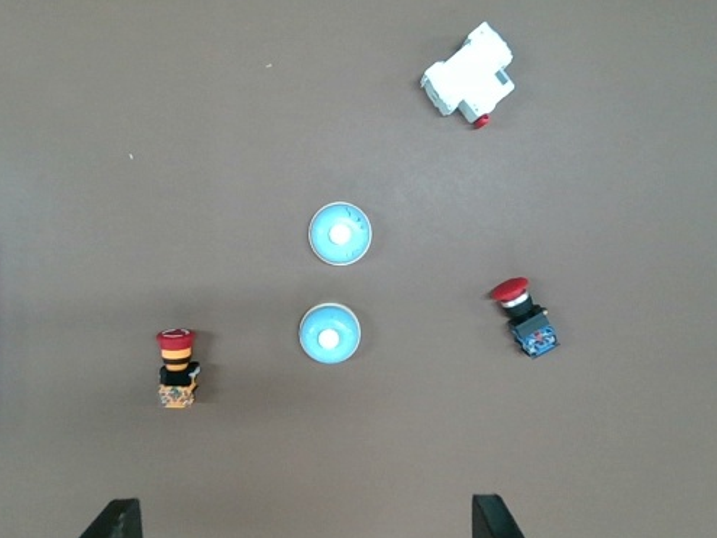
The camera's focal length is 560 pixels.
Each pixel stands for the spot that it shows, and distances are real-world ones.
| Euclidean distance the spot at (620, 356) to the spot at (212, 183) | 467 mm |
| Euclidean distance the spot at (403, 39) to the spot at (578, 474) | 497 mm |
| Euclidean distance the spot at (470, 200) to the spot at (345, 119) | 151 mm |
